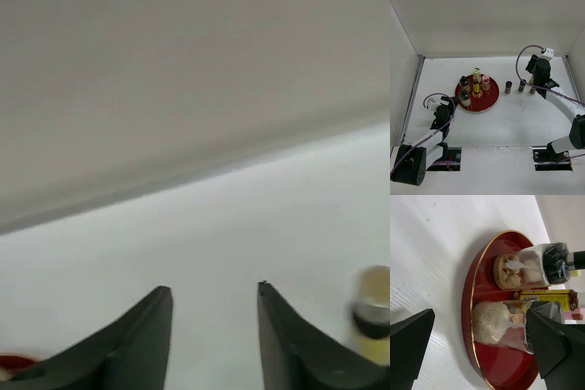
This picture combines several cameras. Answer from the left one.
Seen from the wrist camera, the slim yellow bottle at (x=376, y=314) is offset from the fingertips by 9 cm to the right.
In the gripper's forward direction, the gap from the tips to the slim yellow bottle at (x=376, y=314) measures 4 cm.
